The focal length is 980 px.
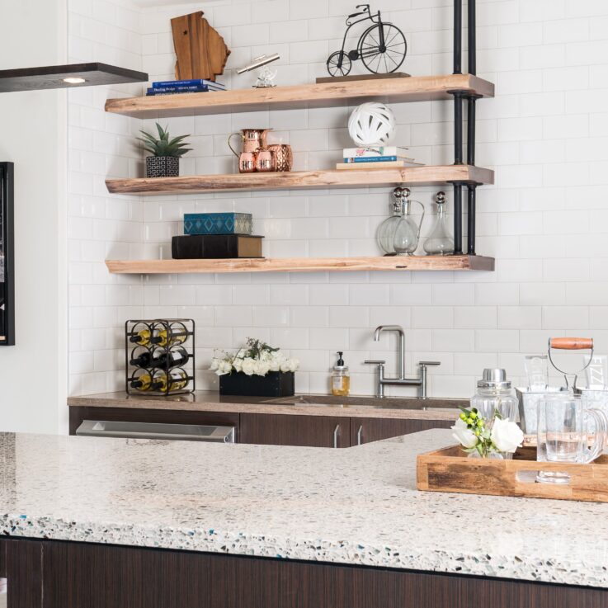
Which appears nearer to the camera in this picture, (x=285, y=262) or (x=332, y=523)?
(x=332, y=523)

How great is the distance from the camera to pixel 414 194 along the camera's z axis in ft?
15.7

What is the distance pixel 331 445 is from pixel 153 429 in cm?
87

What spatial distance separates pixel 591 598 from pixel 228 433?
3009 mm

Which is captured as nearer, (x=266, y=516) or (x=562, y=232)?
(x=266, y=516)

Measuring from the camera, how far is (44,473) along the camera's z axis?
7.36ft

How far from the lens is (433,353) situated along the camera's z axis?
15.6ft

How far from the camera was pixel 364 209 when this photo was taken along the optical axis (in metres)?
4.88

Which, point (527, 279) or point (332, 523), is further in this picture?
point (527, 279)

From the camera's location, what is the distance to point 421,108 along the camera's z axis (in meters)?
4.77

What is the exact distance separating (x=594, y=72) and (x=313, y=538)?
3.46m

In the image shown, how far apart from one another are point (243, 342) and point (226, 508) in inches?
129

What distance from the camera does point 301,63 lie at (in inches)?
196

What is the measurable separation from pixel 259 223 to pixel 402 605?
359cm

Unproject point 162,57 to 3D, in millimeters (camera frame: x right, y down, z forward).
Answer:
(-756, -1322, 5238)

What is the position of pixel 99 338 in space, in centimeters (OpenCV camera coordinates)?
(-104, 18, 498)

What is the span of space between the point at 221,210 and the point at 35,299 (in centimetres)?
107

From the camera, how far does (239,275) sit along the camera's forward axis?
203 inches

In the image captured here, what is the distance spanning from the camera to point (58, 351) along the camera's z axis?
15.6 ft

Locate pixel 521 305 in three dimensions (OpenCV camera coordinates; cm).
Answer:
(103, 1, 462)

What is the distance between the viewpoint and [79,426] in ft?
15.5
